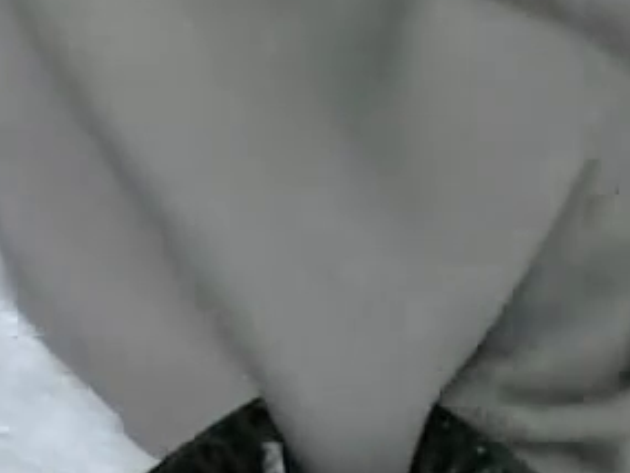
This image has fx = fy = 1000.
Q1. Report the depth value at the surface at (x=56, y=133). Give it in inches. Roughly is fine. Number only.
A1. 6

Q2. Looking at this photo, what's the depth of the surface at (x=600, y=71) in inches? Roughly is fine. Number only.
A2. 6

Q3. Tell me if the surface at (x=549, y=51) is beyond 4 inches from the camera. Answer yes or no.
A3. Yes.

Q4. Looking at this photo, what's the depth of the surface at (x=78, y=374) in inches? Roughly is fine. Number only.
A4. 7

Q5. How far from the camera would you say the surface at (x=584, y=20) is in inches? Roughly is fine. Number only.
A5. 6

Q6. What distance separates the surface at (x=80, y=226) from the camera in inches? Roughly is fine. Number only.
A6. 6

